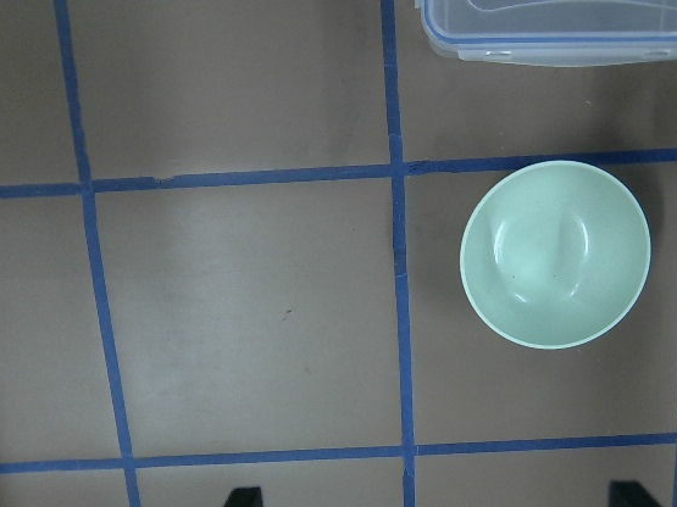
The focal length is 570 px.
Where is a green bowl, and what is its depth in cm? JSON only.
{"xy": [556, 240], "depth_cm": 44.8}
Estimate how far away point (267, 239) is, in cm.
45.4
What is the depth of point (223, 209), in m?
0.448
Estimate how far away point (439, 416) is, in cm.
48.5
